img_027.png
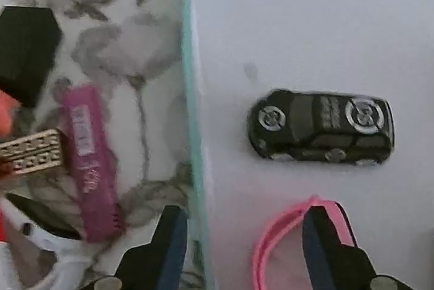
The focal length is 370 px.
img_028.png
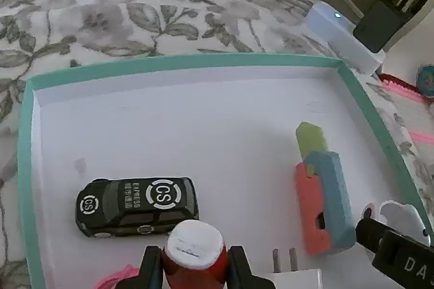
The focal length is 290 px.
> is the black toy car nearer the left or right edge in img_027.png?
Right.
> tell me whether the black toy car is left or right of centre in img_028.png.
Left.
